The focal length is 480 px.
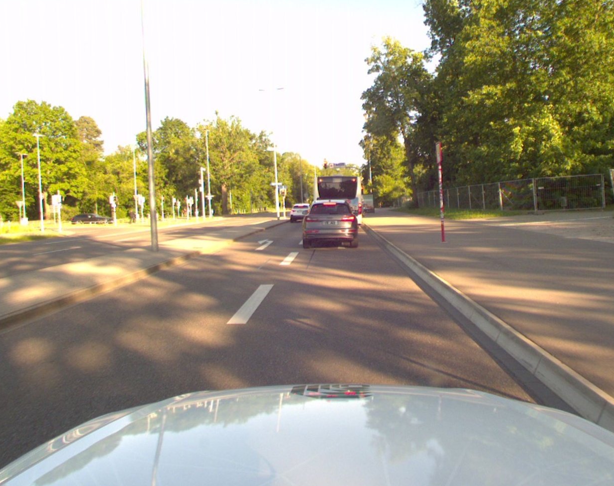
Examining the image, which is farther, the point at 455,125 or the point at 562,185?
the point at 455,125

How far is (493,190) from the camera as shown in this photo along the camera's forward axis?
34562mm

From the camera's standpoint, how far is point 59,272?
10.7 metres

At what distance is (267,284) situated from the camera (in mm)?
9335

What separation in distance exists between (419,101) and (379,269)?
43.9 meters

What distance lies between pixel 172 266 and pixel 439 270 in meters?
6.74

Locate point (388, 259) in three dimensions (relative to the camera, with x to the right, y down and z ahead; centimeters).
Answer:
(219, 42, 1270)

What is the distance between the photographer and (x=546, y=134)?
96.8 ft

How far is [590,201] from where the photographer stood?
2697 centimetres

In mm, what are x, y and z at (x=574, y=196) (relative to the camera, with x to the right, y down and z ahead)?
(15681, -2690, 27354)

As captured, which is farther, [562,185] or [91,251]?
[562,185]

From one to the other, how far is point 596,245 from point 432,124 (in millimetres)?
43713

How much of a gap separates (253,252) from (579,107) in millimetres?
23684

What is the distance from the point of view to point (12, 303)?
739cm

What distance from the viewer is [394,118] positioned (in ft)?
168

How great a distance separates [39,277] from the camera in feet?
33.2

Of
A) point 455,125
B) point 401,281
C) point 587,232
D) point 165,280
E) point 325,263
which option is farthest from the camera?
point 455,125

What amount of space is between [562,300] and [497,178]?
2673 centimetres

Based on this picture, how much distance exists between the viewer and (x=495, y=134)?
33.0m

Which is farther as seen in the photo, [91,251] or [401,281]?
[91,251]

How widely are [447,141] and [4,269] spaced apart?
3629 centimetres

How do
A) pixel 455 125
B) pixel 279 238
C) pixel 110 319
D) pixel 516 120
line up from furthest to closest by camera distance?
pixel 455 125 → pixel 516 120 → pixel 279 238 → pixel 110 319

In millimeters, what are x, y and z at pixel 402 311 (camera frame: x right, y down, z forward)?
(1366, 931, 6853)
